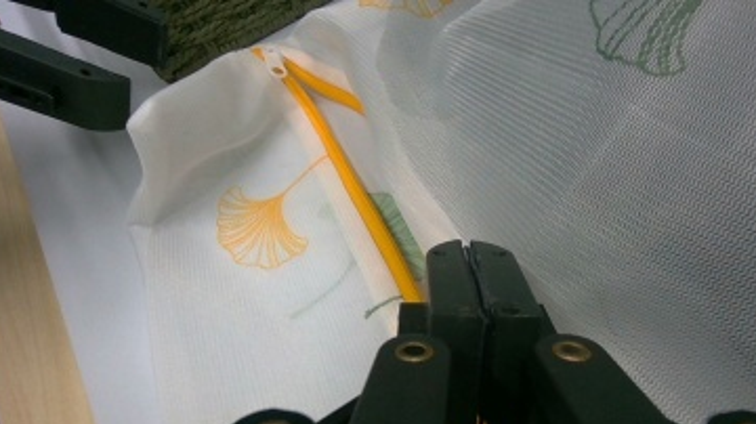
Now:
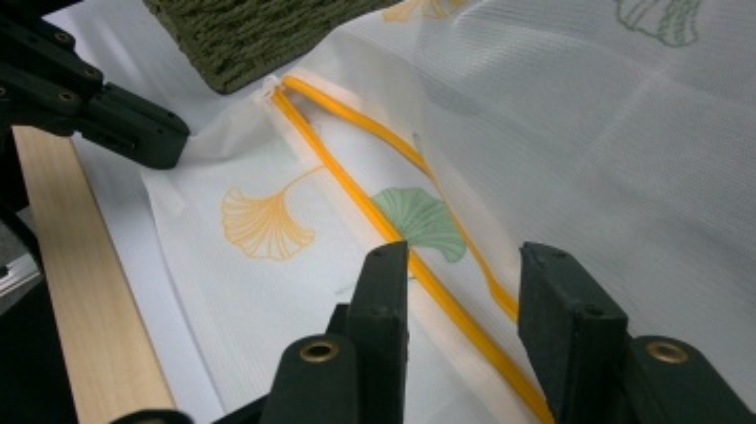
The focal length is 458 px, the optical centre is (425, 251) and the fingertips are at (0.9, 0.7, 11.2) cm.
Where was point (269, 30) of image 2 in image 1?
[221, 12]
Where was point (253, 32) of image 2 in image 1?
[202, 14]
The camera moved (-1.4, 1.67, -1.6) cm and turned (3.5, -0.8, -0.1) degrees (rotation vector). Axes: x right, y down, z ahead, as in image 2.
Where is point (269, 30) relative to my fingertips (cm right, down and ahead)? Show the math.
Match in image 1: (221, 12)
Lens distortion: small
Corrected for the turn = (221, 12) rotated by (-3.5, 0.8, 0.1) degrees = (235, 47)
Disparity in x = 235 - 269 = -34 px
Pixels from centre = 235 - 425 = -190 px
Depth = (focal length * move right - pixels from centre * move ahead) / disparity = (458 * (-1.4) - (-190) * (-1.6)) / (-34) = (-641.2 - 304) / (-34) = -945.2 / (-34) = 27.8 cm
Right of the camera = (x - centre x) * depth / focal length = (269 - 425) * 27.8 / 458 = -9.5 cm
Down from the camera = (y - centre y) * depth / focal length = (30 - 251) * 27.8 / 458 = -13.4 cm
Offset = (right, down, depth) - fingertips = (-9.5, -13.4, 27.8) - (0.9, 0.7, 11.2) = (-10.4, -14.1, 16.6) cm
Between the fingers? no
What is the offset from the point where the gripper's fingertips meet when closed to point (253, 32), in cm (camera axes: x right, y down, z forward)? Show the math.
Match in image 1: (202, 14)
Lens distortion: small
Corrected for the turn = (202, 14) rotated by (-3.5, 0.8, 0.1) degrees = (217, 49)
Disparity in x = 217 - 253 = -36 px
Pixels from centre = 217 - 425 = -208 px
Depth = (focal length * move right - pixels from centre * move ahead) / disparity = (458 * (-1.4) - (-208) * (-1.6)) / (-36) = (-641.2 - 332.8) / (-36) = -974 / (-36) = 27.1 cm
Right of the camera: about -10.3 cm
Down from the camera: about -13.1 cm
Offset = (right, down, depth) - fingertips = (-10.3, -13.1, 27.1) - (0.9, 0.7, 11.2) = (-11.2, -13.8, 15.9) cm
Between the fingers? no
